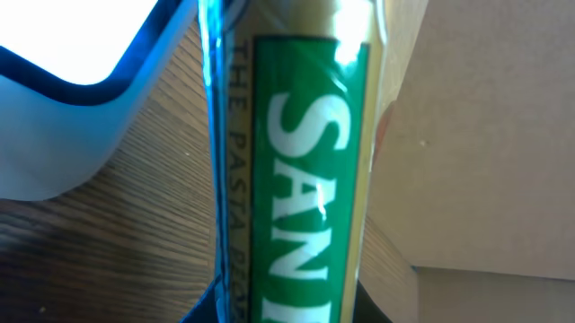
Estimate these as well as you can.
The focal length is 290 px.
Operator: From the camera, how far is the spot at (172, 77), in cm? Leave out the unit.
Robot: 19.2
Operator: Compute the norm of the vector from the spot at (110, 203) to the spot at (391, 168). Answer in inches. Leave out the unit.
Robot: 11.6
